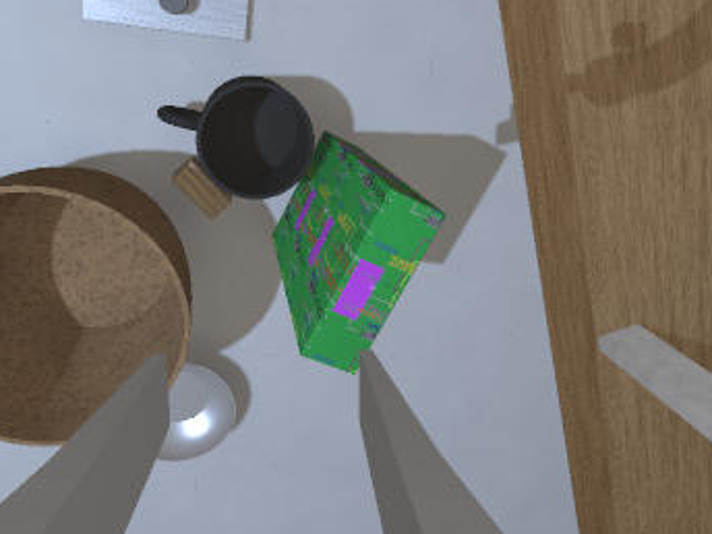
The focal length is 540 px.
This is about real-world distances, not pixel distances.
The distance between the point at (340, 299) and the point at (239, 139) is 235 mm.
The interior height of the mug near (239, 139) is 81 mm.
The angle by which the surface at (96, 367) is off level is 79°.
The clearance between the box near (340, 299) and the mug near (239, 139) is 16 mm.
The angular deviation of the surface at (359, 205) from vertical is 0°.
